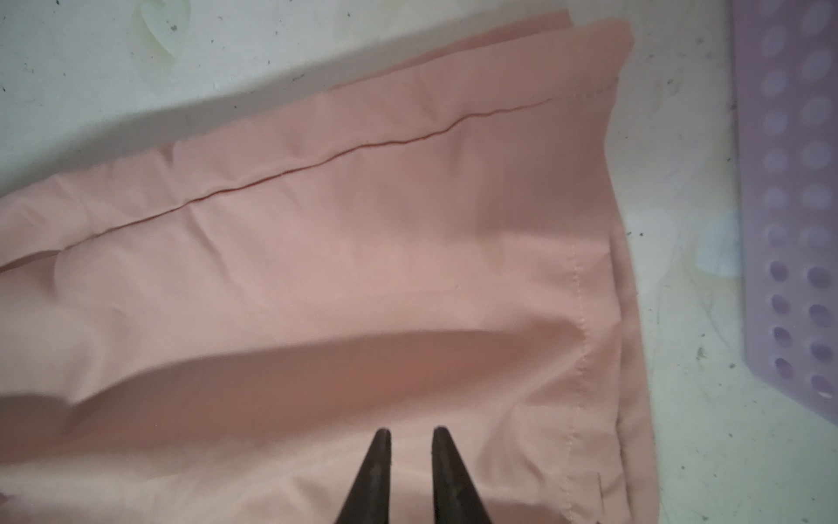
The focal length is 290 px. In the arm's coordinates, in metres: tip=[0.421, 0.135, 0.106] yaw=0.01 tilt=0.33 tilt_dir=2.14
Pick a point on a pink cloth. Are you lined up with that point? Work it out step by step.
Pink cloth: at (359, 263)
Where the gripper would land: (432, 345)
Offset right in the picture ~ -0.040 m
Offset up in the picture ~ 0.044 m
Picture right, in the arm's axes = (cos(yaw), sin(yaw)) = (cos(0.01), sin(0.01)) = (1.000, 0.010)
Picture up, in the arm's axes = (-sin(yaw), cos(yaw)) = (-0.010, 1.000)
Move = offset right * picture right + offset up * picture up = -0.040 * (1.000, 0.010) + 0.044 * (-0.010, 1.000) = (-0.040, 0.044) m
Target = tip + move = (0.421, 0.135) + (-0.040, 0.044) = (0.381, 0.179) m
Length of the move = sqrt((-0.040)**2 + 0.044**2) = 0.059 m
Lined up (within 0.02 m)? 0.059 >= 0.02, so no
